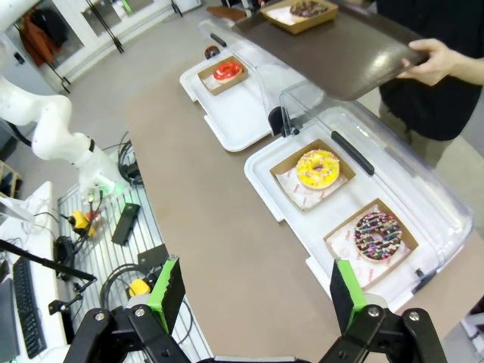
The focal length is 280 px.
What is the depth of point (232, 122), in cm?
74.9
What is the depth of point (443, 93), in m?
0.508
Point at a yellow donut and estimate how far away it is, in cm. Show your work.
Pixel: (318, 166)
Opposite edges: (296, 169), (339, 169)
Span in the image = 339 - 296 = 43 px
Physical span ~ 9.3 cm
Distance from the camera = focal length * physical span / span in the image = 280 * 9.3 / 43 = 60.6 cm
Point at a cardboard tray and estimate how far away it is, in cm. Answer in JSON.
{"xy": [303, 24], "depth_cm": 50.2}
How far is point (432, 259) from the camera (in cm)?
42.6
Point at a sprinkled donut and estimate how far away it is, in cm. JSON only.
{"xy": [376, 231], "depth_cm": 46.7}
